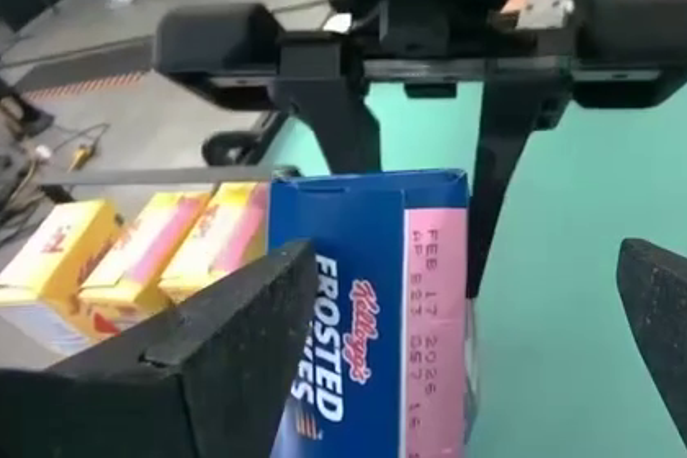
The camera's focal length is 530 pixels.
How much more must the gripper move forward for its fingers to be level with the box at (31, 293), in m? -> Something like 0.138 metres.
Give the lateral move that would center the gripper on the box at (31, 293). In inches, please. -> 8.4 inches left, roughly.
